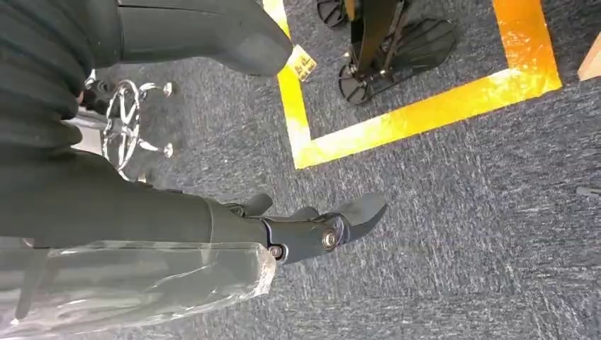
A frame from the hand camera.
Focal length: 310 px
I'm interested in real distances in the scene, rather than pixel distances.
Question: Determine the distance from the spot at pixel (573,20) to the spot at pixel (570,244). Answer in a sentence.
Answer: The straight-line distance between the spot at pixel (573,20) and the spot at pixel (570,244) is 35.2 cm.

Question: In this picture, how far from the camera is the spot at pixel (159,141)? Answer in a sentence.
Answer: Measured from the camera, the spot at pixel (159,141) is 116.2 cm away.

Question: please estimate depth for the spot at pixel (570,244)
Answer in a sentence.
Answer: The spot at pixel (570,244) lies at roughly 47.7 cm from the camera.

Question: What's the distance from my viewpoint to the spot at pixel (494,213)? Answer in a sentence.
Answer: Looking through the camera, the spot at pixel (494,213) is about 53.8 cm away.

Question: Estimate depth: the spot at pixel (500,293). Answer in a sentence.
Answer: Measured from the camera, the spot at pixel (500,293) is 53.0 cm away.

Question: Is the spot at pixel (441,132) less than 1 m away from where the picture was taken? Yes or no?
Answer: Yes

